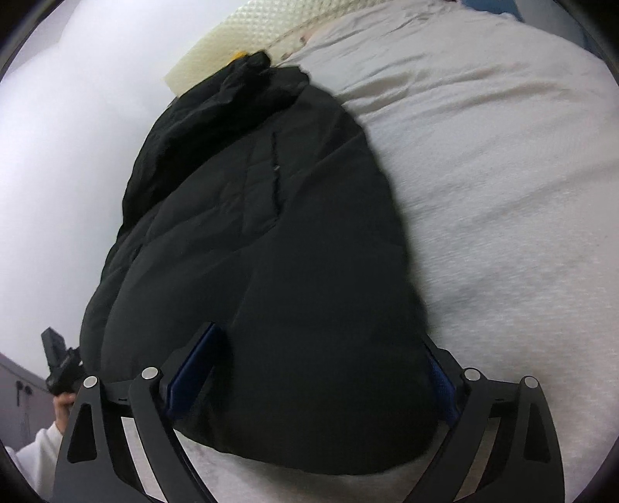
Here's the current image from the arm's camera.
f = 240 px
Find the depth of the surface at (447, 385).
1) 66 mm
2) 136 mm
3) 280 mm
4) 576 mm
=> 1)
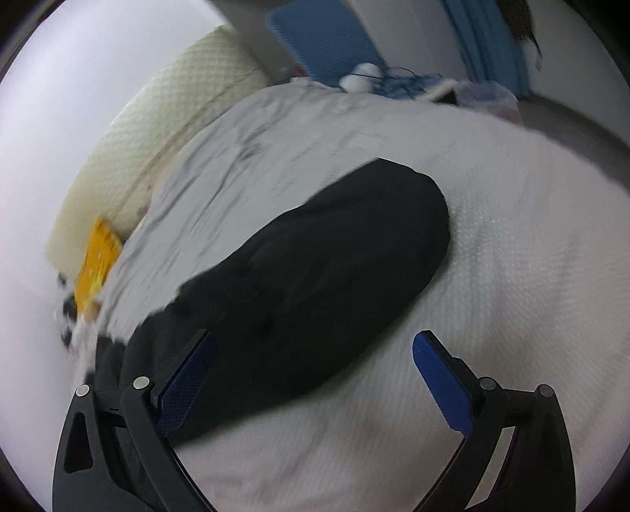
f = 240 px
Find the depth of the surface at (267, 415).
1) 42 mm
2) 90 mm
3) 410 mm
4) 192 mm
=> 4)
